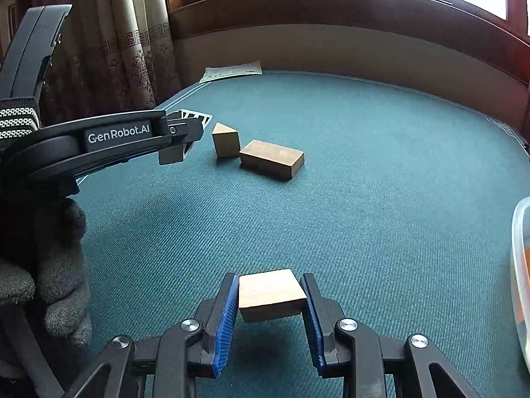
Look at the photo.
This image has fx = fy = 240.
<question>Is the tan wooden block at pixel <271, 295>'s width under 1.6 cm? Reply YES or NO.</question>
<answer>NO</answer>
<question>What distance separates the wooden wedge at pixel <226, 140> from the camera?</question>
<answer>23.9 cm</answer>
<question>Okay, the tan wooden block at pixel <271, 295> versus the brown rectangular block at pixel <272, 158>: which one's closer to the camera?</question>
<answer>The tan wooden block</answer>
